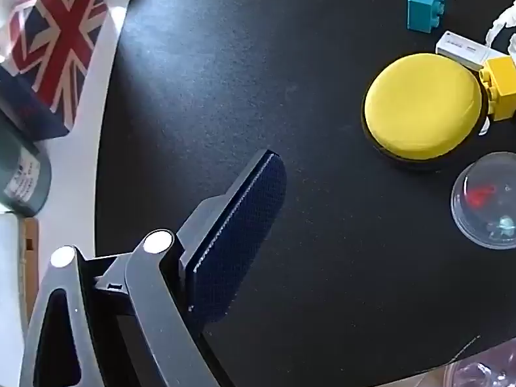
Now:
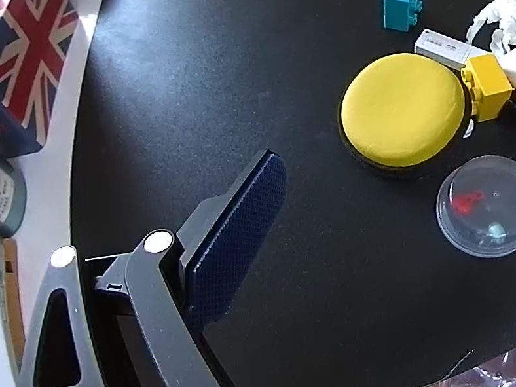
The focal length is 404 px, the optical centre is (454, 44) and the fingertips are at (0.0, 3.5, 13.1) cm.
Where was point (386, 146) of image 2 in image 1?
[405, 139]
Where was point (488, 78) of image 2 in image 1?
[505, 79]
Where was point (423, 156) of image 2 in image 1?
[440, 151]
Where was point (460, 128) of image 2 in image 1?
[476, 125]
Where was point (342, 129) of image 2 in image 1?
[365, 123]
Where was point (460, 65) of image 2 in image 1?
[479, 66]
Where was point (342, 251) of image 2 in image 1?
[359, 237]
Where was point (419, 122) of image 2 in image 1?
[438, 118]
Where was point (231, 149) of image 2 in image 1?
[258, 139]
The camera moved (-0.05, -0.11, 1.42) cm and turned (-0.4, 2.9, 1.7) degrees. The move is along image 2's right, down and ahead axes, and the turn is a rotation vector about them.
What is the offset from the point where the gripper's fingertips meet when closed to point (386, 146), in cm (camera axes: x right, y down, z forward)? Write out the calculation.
In image 1: (405, 139)
Lens distortion: small
Without the rotation = (405, 139) rotated by (0.4, -2.9, -1.7) degrees = (387, 138)
Parallax in y = 138 - 146 = -8 px, too small to triangulate
Estimated depth ~ 21.0 cm
Right of the camera ~ -3.7 cm
Down from the camera ~ 5.5 cm
From the fingertips = (right, down, depth) - fingertips = (-3.7, 5.5, 21.0) - (0.0, 3.5, 13.1) = (-3.7, 2.0, 7.9) cm
If I closed now, would that point be between the fingertips? no
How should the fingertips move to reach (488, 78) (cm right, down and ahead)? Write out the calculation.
In image 1: (505, 79)
Lens distortion: small
Without the rotation = (505, 79) rotated by (0.4, -2.9, -1.7) degrees = (485, 75)
Parallax in x = 485 - 488 = -3 px, too small to triangulate
Estimated depth ~ 25.0 cm
Right of the camera = (x - centre x) * depth / focal length = (488 - 454) * 25.0 / 404 = 2.1 cm
Down from the camera = (y - centre y) * depth / focal length = (78 - 44) * 25.0 / 404 = 2.1 cm
From the fingertips = (right, down, depth) - fingertips = (2.1, 2.1, 25.0) - (0.0, 3.5, 13.1) = (2.1, -1.4, 11.9) cm
If I closed now, would that point be between the fingertips? no
